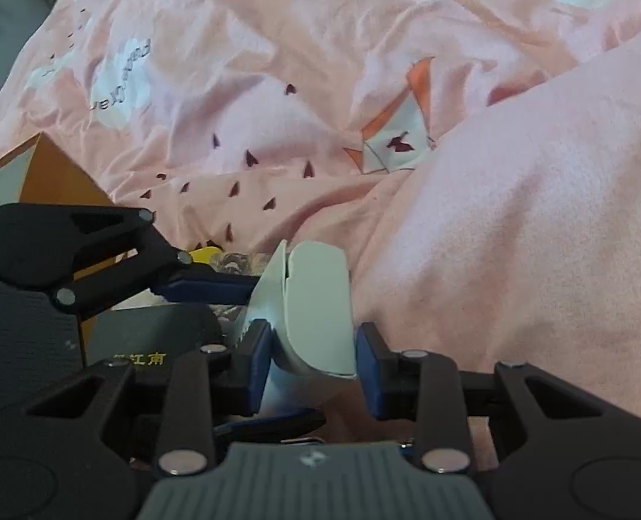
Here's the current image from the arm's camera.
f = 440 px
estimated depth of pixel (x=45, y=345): 12.9 centimeters
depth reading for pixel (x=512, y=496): 5.0 centimeters
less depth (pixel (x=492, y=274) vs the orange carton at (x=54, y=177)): pixel (x=492, y=274)
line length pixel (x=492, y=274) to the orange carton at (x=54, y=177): 32.7 centimeters
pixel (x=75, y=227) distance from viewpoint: 16.3 centimeters
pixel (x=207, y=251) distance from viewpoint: 32.3 centimeters
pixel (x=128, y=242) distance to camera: 18.0 centimeters
